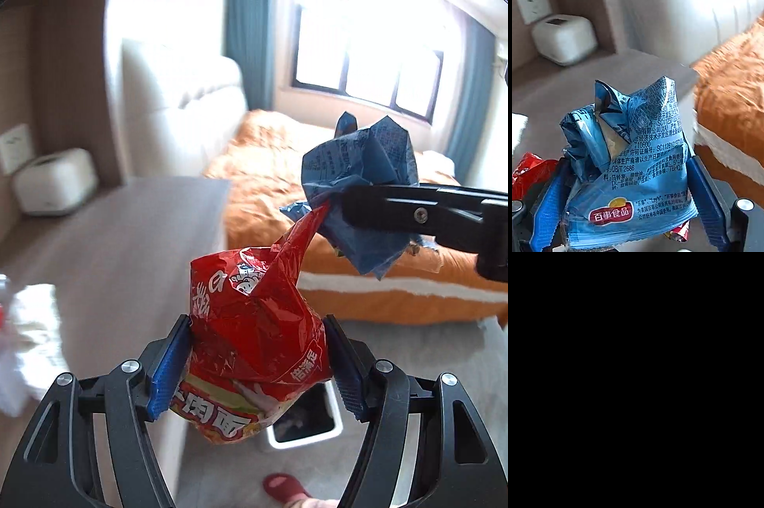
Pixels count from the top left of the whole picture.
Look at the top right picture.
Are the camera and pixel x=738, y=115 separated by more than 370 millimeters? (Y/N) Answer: Y.
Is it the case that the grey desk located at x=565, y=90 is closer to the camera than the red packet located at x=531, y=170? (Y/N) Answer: N.
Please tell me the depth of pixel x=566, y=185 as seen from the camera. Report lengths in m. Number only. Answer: 0.099
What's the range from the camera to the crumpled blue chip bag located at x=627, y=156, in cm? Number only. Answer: 9.5
